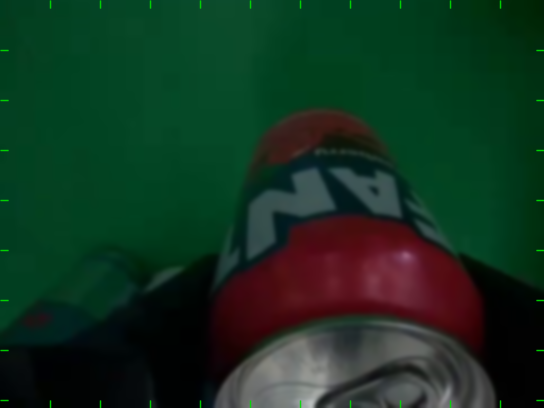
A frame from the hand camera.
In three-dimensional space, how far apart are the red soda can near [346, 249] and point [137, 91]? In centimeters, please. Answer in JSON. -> {"estimate_cm": 20.9}
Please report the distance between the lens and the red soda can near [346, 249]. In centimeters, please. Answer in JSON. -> {"estimate_cm": 7.1}
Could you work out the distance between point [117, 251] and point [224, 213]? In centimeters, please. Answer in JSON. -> {"estimate_cm": 8.5}
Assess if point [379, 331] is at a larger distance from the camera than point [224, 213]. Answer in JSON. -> {"estimate": false}
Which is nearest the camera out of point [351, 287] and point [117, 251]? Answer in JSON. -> {"estimate": "point [351, 287]"}
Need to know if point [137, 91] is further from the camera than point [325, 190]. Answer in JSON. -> {"estimate": true}
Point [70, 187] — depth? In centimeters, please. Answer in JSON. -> {"estimate_cm": 25.9}
